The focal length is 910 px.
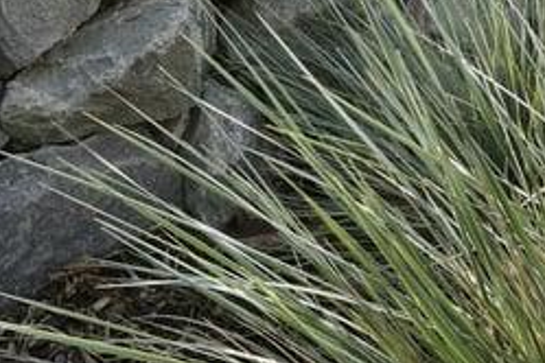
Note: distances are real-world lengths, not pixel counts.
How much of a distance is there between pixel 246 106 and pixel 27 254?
69 centimetres

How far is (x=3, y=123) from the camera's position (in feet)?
5.64

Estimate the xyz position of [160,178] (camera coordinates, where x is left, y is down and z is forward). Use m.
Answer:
(0.24, -0.01, 1.99)

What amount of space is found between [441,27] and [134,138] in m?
0.70

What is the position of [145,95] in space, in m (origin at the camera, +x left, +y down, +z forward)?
(0.26, -0.18, 1.88)

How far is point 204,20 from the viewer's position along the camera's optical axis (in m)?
2.04

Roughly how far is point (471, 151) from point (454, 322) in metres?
0.22

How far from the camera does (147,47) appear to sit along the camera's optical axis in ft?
6.00

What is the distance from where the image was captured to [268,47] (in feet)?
7.55

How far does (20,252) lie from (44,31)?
0.43 metres

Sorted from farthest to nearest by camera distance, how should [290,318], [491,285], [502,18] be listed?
[502,18]
[491,285]
[290,318]

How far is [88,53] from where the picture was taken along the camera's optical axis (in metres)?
1.80

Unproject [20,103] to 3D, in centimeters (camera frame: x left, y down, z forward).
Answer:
(48, -15, 171)

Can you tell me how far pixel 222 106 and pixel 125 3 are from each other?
353 millimetres

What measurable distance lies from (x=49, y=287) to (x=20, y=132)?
321 mm

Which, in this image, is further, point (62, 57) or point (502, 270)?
point (62, 57)

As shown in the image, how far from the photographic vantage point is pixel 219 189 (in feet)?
3.78

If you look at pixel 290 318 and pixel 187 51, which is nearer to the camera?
pixel 290 318

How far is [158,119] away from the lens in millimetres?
1963

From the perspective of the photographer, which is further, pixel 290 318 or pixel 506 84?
pixel 506 84

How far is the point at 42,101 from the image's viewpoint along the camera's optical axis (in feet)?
5.65

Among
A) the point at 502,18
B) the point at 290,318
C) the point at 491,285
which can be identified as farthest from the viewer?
the point at 502,18

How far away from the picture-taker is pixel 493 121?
162 cm
